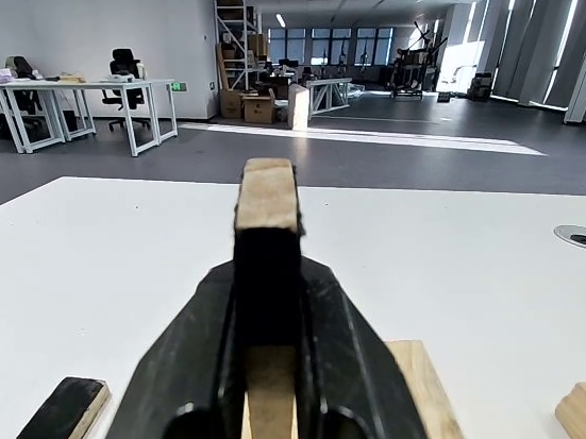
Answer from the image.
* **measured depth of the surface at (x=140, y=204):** 38.0 centimetres
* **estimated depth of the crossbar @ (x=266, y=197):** 7.1 centimetres
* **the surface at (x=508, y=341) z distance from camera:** 20.3 centimetres
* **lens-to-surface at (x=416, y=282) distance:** 25.7 centimetres
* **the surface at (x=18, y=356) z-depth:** 18.0 centimetres
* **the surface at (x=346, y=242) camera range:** 31.0 centimetres
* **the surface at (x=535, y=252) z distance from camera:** 30.4 centimetres
